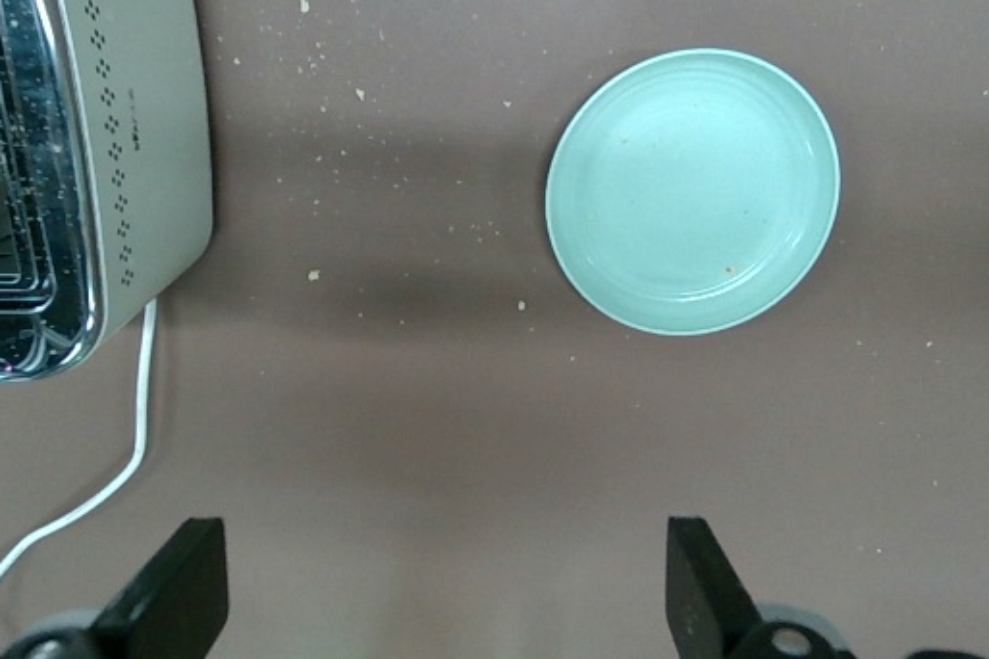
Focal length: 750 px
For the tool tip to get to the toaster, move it 19.0 cm left, 8.9 cm up and 17.0 cm forward.
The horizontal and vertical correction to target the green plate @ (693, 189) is 14.7 cm right and 7.3 cm up.
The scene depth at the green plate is 52.0 cm.
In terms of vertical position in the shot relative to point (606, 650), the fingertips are further up.
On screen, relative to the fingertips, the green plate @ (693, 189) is higher.
